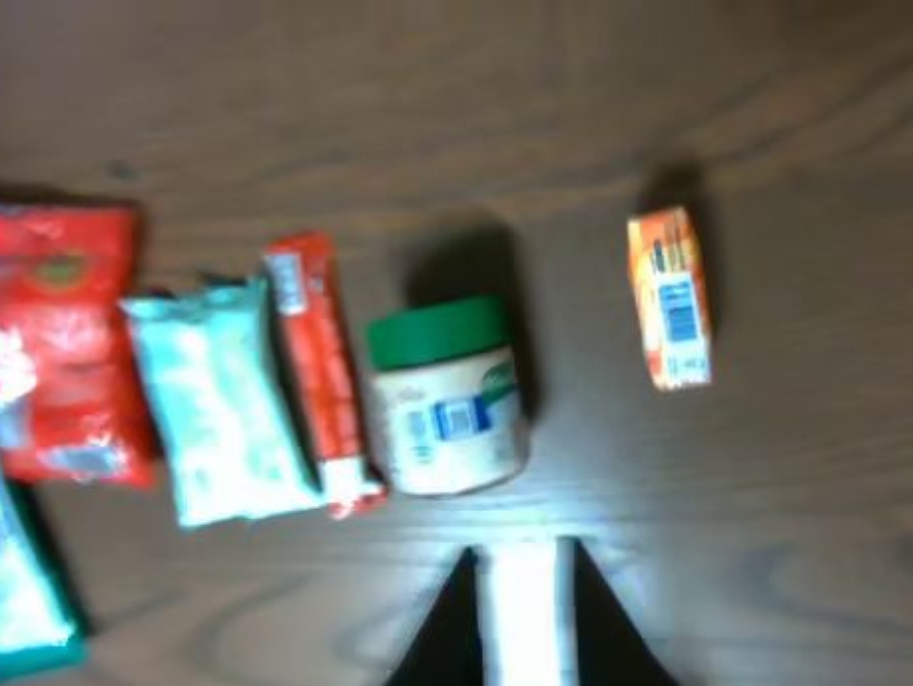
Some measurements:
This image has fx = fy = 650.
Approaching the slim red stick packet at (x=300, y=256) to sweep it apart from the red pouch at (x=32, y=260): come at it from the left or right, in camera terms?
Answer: left
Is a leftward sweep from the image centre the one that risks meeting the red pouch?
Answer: yes
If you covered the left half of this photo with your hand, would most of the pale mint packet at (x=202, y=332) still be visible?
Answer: no
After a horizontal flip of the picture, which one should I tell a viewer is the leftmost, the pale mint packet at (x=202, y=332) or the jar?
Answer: the jar
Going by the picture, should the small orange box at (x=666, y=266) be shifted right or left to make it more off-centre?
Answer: right
